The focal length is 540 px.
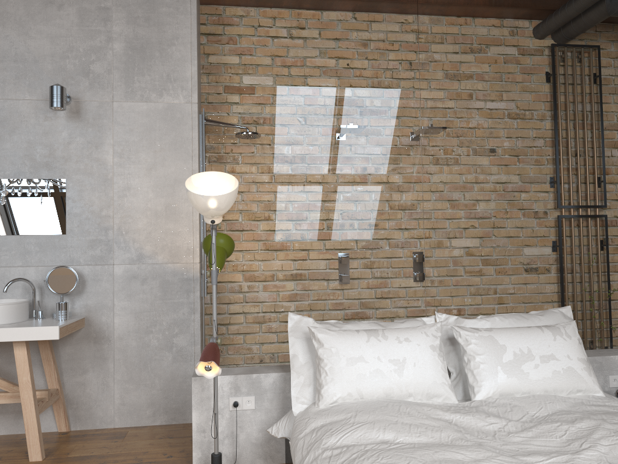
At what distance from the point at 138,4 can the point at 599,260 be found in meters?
3.59

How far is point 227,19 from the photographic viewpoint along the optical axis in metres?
3.22

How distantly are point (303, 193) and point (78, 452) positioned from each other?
2042 millimetres

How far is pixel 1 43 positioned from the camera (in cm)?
363

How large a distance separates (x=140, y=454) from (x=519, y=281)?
2.54 meters

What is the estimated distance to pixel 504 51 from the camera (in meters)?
3.46

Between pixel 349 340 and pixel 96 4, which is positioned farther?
pixel 96 4

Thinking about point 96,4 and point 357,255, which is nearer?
point 357,255

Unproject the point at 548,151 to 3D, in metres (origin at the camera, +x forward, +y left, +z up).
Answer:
(3.48, -1.56, 0.52)

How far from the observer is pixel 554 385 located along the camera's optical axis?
2721 mm

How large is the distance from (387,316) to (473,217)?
0.84 meters

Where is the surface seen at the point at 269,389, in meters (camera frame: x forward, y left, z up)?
(2.95, 0.22, -0.87)

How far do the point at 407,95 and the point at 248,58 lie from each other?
1008mm

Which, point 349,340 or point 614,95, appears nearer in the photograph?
point 349,340

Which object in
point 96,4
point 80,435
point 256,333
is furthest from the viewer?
point 96,4

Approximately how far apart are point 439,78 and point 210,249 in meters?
1.83

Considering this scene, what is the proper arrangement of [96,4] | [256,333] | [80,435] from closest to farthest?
[256,333] → [80,435] → [96,4]

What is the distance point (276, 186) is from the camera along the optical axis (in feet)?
10.5

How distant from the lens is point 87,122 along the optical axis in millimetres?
3687

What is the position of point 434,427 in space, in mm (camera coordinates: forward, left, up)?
(2275, -532, -830)

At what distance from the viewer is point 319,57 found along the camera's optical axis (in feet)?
10.8

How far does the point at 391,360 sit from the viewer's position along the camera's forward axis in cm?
265

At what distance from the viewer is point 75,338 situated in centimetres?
361
